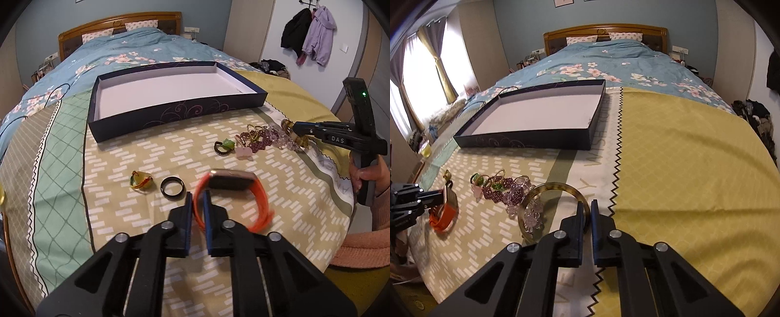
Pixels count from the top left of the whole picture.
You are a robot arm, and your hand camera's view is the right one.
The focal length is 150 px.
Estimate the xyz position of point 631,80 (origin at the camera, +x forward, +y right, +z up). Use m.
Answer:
(0.595, 0.215, 0.417)

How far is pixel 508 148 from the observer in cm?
20.9

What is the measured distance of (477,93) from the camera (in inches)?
70.03

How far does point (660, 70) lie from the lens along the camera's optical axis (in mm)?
734

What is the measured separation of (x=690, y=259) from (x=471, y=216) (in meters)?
0.232

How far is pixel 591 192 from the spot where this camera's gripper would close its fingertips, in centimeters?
2.0

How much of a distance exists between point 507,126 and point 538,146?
0.115 metres

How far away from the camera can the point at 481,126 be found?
0.927 feet

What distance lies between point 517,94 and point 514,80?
35.81 inches

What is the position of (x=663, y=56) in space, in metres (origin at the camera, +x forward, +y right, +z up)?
(1.090, 0.820, 1.186)

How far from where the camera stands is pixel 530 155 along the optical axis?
189 mm

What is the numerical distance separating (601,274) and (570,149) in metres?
0.144

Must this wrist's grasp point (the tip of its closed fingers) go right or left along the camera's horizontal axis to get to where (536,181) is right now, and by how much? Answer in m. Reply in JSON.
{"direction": "left", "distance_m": 0.056}

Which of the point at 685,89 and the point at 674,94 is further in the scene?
the point at 685,89

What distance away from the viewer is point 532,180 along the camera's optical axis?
0.161 metres

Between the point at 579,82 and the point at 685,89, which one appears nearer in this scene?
the point at 579,82

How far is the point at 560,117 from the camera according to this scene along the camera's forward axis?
241 mm

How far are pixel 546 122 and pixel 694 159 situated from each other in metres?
0.227

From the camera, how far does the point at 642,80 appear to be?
615mm

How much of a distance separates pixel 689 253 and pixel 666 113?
0.218 metres

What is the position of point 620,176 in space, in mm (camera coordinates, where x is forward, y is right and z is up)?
(150, 36, -8)

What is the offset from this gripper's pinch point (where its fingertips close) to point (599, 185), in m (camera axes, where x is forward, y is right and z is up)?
(0.017, 0.012, 0.020)

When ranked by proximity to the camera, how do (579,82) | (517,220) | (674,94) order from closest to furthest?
(517,220)
(579,82)
(674,94)

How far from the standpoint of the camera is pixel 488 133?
0.192 meters

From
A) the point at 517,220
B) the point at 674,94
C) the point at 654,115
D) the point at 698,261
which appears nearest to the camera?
the point at 698,261

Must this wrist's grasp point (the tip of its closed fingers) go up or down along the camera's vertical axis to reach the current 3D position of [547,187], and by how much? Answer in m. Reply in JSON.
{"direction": "up", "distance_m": 0.020}
